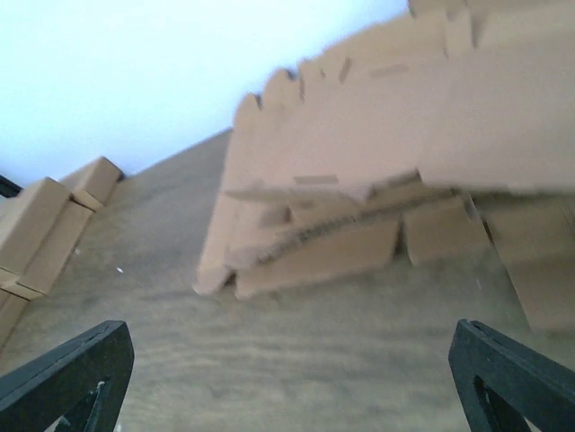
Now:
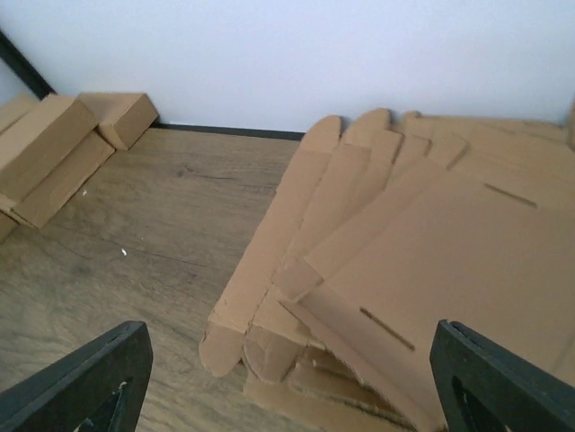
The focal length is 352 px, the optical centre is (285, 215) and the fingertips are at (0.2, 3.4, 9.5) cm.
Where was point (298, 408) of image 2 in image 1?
[279, 273]
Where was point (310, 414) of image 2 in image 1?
[288, 271]
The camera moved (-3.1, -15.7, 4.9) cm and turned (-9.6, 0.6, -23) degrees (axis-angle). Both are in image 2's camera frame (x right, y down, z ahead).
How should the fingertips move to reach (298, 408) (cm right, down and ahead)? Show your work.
In image 1: (279, 273)
Lens distortion: small
Without the rotation = (279, 273) rotated by (9.6, -0.6, 23) degrees = (265, 207)
Shift in y = 207 - 408 = -201 px
Pixels from centre = 207 - 215 = -8 px
Depth = (focal length · move down - pixels from centre · move ahead) / shift = (352 · (-15.7) - (-8) · 4.9) / (-201) = (-5526.4 - (-39.2)) / (-201) = -5487.2 / (-201) = 27.3 cm
Right of the camera = (x - centre x) · depth / focal length = (298 - 285) · 27.3 / 352 = 1.0 cm
Down from the camera = (y - centre y) · depth / focal length = (408 - 215) · 27.3 / 352 = 15.0 cm
From the fingertips = (right, down, depth) - fingertips = (1.0, 15.0, 27.3) - (0.2, 3.4, 9.5) = (0.8, 11.6, 17.8) cm
Between the fingers? no
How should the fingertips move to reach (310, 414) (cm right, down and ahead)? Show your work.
In image 1: (288, 271)
Lens distortion: small
Without the rotation = (288, 271) rotated by (9.6, -0.6, 23) degrees = (274, 209)
Shift in y = 209 - 414 = -205 px
Pixels from centre = 209 - 215 = -6 px
Depth = (focal length · move down - pixels from centre · move ahead) / shift = (352 · (-15.7) - (-6) · 4.9) / (-205) = (-5526.4 - (-29.4)) / (-205) = -5497 / (-205) = 26.8 cm
Right of the camera = (x - centre x) · depth / focal length = (310 - 285) · 26.8 / 352 = 1.9 cm
Down from the camera = (y - centre y) · depth / focal length = (414 - 215) · 26.8 / 352 = 15.2 cm
From the fingertips = (right, down, depth) - fingertips = (1.9, 15.2, 26.8) - (0.2, 3.4, 9.5) = (1.7, 11.8, 17.3) cm
Between the fingers? no
